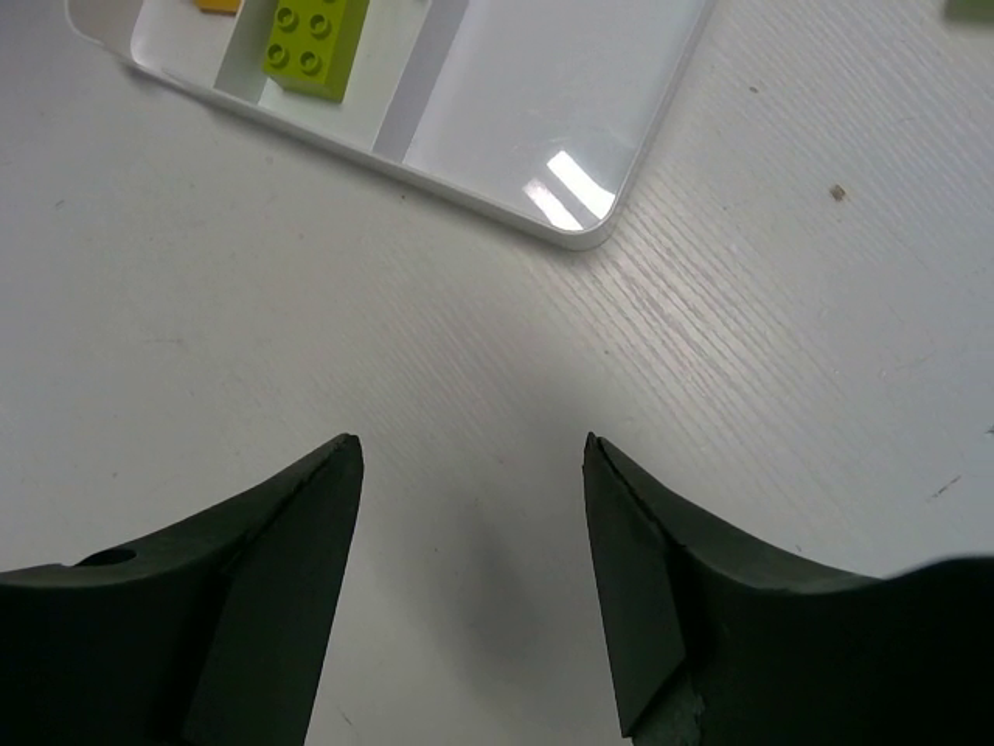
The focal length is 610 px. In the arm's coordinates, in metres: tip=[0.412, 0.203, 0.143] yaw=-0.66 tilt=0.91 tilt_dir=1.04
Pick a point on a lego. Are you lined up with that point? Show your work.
Lego: at (316, 34)
Where the gripper would land if lowered vertically: (529, 423)
Error right in the picture: about -0.091 m
Error up in the picture: about 0.168 m
Picture right, in the arm's axes = (cos(yaw), sin(yaw)) = (cos(-0.66), sin(-0.66)) = (0.790, -0.613)
Picture up, in the arm's axes = (-sin(yaw), cos(yaw)) = (0.613, 0.790)
Move = error right * picture right + error up * picture up = -0.091 * (0.790, -0.613) + 0.168 * (0.613, 0.790) = (0.031, 0.189) m
New position = tip + move = (0.412, 0.203) + (0.031, 0.189) = (0.443, 0.392) m
Distance to move = sqrt(0.031^2 + 0.189^2) = 0.192 m
Lined up (within 0.02 m)? 0.192 >= 0.02, so no
